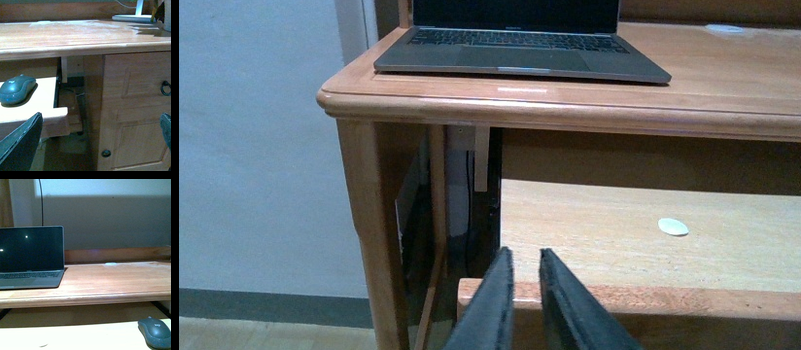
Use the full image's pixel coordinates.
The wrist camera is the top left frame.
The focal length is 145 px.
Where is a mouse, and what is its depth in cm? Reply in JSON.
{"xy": [16, 90], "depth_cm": 27.1}
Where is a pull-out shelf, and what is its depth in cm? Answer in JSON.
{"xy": [4, 117], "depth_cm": 21.9}
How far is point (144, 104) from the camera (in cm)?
47.9
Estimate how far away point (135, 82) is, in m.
0.42
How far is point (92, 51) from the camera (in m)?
0.36
